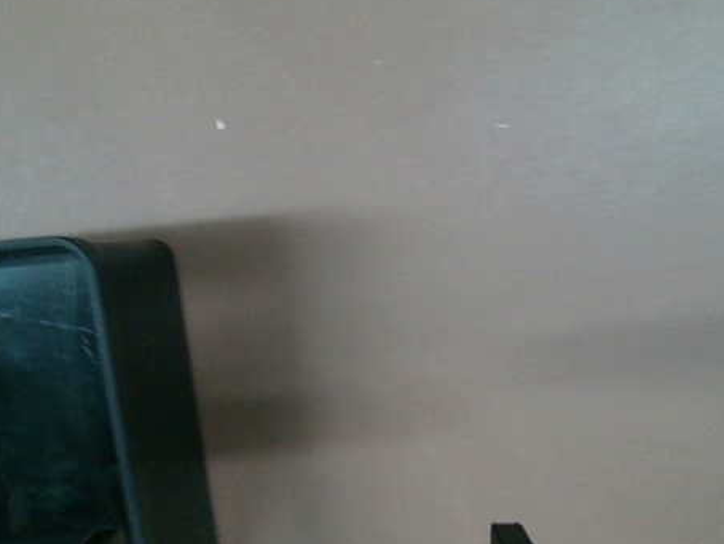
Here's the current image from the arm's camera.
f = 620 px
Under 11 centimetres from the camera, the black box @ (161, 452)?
no
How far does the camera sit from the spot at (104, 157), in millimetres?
roughly 314 millimetres
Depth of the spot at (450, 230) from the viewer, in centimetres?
roughly 30.7 centimetres
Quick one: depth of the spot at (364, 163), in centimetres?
roughly 30.6 centimetres
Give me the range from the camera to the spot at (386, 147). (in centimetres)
roughly 30.4 centimetres
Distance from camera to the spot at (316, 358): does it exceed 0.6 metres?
no
